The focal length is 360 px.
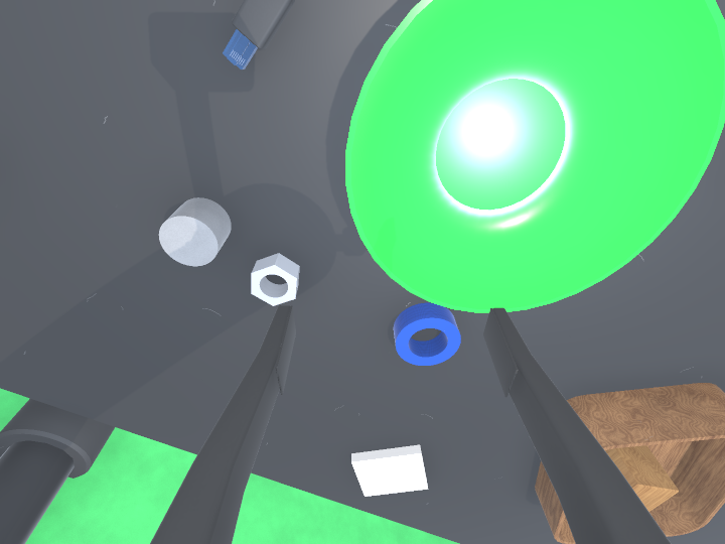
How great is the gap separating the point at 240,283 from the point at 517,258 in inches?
8.09

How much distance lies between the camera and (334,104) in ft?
0.703

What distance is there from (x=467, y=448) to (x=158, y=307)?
35.1cm

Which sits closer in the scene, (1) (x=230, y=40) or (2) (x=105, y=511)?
(1) (x=230, y=40)

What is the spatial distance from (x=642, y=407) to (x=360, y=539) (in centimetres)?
43.0

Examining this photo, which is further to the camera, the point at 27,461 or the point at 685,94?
the point at 27,461

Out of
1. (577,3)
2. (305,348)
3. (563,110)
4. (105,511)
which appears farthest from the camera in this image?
(105,511)

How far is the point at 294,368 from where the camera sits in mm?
334

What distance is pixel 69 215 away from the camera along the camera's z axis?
0.816 ft

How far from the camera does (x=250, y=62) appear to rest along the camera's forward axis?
0.662ft

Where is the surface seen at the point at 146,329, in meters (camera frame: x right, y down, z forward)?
(-0.182, 0.049, 0.306)

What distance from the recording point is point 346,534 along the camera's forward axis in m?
0.535

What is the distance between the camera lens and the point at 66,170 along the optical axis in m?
0.232

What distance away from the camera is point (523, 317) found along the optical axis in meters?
0.307

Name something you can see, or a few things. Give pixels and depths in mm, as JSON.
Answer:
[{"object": "cube", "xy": [643, 474], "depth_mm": 370}, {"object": "cylinder", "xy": [195, 232], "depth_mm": 225}, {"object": "tile", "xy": [390, 470], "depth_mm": 414}, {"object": "bin", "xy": [653, 426], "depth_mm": 327}, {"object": "nut", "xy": [271, 288], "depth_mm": 277}, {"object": "bowl", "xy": [532, 142], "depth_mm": 224}]

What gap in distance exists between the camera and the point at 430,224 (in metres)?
0.246

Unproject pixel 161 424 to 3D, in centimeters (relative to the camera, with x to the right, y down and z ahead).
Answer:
(-20.8, 15.8, 37.6)

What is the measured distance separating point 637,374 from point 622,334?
6.2cm
